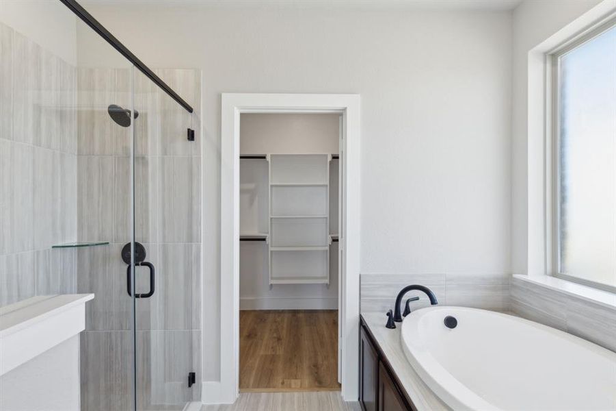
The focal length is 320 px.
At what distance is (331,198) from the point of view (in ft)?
13.1

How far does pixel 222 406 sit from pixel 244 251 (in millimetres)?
1989

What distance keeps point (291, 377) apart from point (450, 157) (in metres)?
2.03

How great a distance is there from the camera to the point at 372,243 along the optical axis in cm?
227

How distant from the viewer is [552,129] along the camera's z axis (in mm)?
2137

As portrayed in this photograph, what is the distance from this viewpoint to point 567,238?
6.69 ft

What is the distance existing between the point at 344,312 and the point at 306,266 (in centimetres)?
172

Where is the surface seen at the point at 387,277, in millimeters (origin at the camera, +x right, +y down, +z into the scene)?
(555, 496, 2250)

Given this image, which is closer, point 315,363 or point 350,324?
point 350,324

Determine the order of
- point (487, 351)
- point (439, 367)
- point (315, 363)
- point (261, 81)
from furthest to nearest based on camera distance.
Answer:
point (315, 363), point (261, 81), point (487, 351), point (439, 367)

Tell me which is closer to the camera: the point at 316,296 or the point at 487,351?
the point at 487,351

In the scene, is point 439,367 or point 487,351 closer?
point 439,367

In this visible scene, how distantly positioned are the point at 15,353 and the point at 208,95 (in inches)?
70.4

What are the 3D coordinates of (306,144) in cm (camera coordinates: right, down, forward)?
(-2, -72, 388)

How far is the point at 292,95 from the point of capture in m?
2.21

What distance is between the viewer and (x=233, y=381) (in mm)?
2209

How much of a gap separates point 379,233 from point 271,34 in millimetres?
1562

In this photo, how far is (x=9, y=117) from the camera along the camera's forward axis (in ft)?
2.83

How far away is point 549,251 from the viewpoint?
7.06 feet

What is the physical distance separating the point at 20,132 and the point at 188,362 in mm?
1738

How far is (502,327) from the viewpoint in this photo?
75.2 inches

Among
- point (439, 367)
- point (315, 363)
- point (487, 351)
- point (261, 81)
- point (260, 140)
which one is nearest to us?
point (439, 367)

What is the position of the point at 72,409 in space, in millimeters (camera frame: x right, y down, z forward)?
(-746, 645, 1028)
